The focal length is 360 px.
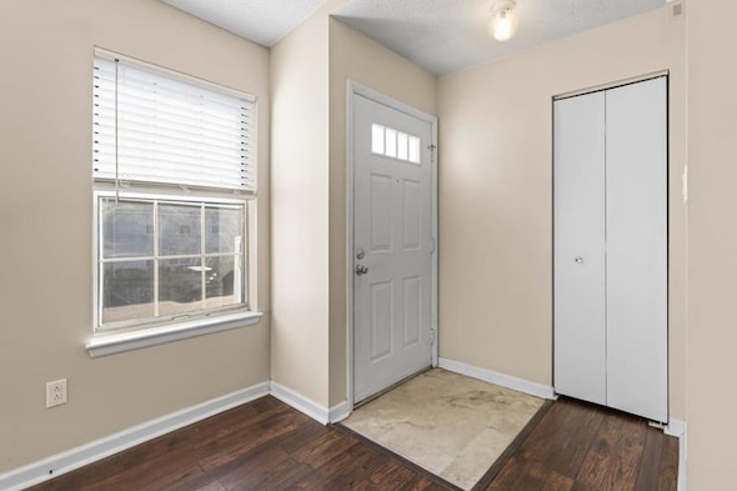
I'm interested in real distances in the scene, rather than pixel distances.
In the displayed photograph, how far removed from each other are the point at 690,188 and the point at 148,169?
2.48m

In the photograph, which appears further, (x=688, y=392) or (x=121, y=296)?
(x=121, y=296)

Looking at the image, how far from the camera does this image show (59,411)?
185 centimetres

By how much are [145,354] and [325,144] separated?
5.38 feet

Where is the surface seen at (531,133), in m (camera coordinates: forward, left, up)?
(2.61, -1.20, 0.83)

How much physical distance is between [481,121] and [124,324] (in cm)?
284

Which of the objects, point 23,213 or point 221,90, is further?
point 221,90

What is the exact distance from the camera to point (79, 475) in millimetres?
1819

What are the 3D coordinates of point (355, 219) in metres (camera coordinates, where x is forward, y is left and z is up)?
(2.46, 0.09, 0.18)

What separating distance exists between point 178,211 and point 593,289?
2.80m

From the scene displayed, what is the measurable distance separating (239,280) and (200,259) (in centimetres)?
33

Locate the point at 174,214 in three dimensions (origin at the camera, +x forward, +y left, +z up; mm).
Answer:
(2312, 1235, 199)

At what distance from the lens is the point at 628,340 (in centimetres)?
227

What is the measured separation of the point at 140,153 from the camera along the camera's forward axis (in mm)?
2132

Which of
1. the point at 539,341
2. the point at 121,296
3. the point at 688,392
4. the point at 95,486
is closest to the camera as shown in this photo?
the point at 688,392

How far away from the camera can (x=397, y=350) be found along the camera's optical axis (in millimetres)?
2807

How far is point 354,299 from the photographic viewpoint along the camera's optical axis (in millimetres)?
2459

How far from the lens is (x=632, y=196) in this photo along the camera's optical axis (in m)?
2.23

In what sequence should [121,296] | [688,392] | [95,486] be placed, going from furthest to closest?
[121,296], [95,486], [688,392]

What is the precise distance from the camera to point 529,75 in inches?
103

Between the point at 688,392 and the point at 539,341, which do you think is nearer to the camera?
the point at 688,392

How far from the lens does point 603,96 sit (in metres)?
2.34

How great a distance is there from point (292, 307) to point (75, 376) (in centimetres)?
120
